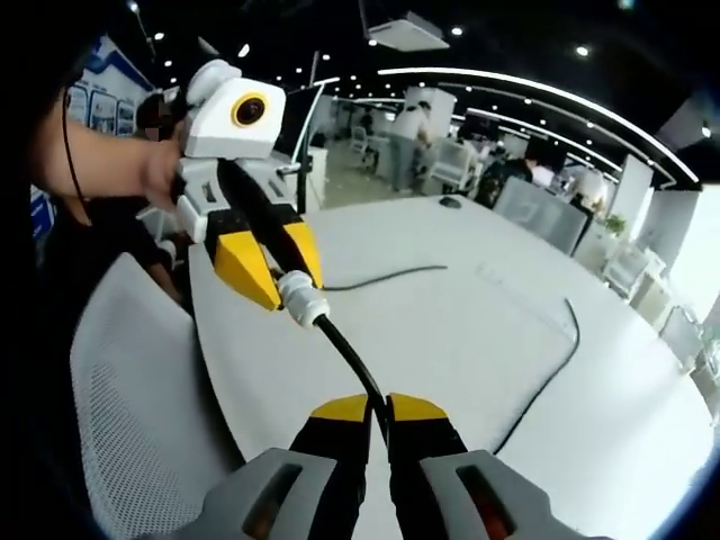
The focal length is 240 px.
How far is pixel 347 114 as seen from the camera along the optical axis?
4.414 metres

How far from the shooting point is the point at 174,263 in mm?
712

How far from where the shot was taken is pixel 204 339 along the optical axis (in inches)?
11.14

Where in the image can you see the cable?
(350, 360)

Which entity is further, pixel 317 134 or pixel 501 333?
pixel 317 134

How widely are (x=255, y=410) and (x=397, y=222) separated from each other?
611 millimetres

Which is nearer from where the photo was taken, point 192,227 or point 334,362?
point 192,227

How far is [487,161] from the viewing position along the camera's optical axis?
2.901 m

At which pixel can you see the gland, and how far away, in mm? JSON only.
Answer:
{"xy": [298, 299], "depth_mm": 107}

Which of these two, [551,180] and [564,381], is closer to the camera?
[564,381]

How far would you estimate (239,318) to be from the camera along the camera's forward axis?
1.074ft

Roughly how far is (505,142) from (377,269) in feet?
15.927

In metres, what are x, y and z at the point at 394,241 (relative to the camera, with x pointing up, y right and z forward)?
(0.098, 0.058, 0.591)

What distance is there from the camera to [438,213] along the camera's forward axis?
82.4cm

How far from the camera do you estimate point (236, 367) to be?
0.263 meters

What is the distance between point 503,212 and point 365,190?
8.608ft

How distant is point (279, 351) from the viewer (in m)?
0.297

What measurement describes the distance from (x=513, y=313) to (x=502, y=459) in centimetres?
30.6

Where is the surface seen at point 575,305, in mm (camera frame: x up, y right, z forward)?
(-71, 574, 484)
